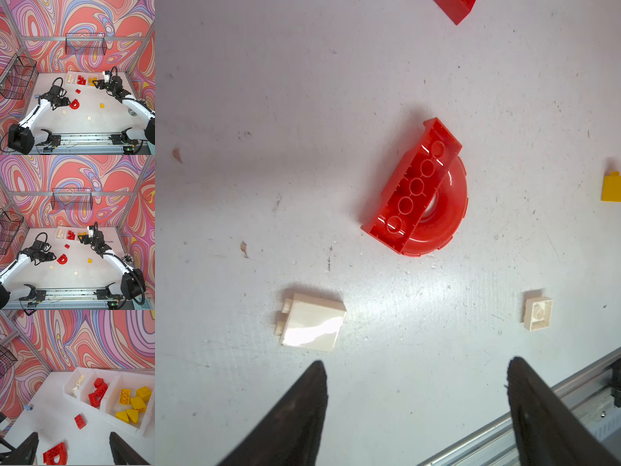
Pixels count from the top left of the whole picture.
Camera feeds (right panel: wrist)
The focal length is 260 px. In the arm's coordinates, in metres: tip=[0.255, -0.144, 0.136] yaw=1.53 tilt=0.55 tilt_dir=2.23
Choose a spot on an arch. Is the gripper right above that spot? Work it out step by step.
Arch: pixel (417, 189)
Spot straight below the gripper: (347, 278)
Gap right in the image: about 0.051 m
Gap up in the image: about 0.065 m
Image right, in the arm's axes = (cos(yaw), sin(yaw)) = (cos(1.53), sin(1.53)) = (0.041, 0.999)
Image up, in the arm's axes = (-sin(yaw), cos(yaw)) = (-0.999, 0.041)
Move = gap right * image right + gap up * image up = 0.051 * (0.041, 0.999) + 0.065 * (-0.999, 0.041) = (-0.063, 0.054) m
Goal = tip + move = (0.255, -0.144) + (-0.063, 0.054) = (0.192, -0.090) m
Length of the move = sqrt((-0.063)^2 + 0.054^2) = 0.083 m
Lined up (within 0.02 m)? 0.083 >= 0.02, so no
